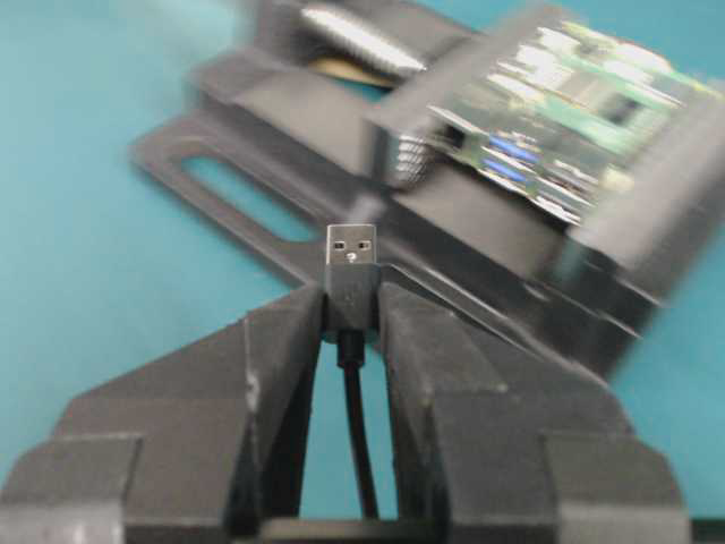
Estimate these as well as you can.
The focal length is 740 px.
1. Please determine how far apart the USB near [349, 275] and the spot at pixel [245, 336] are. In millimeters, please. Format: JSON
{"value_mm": 60}
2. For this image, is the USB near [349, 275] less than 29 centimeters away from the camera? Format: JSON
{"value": true}
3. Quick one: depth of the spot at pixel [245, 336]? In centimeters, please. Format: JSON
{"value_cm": 10.6}
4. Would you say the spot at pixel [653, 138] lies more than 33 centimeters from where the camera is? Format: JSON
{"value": false}
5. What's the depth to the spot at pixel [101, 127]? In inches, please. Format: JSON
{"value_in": 11.8}
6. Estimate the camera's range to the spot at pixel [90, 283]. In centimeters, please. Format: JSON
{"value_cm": 24.6}
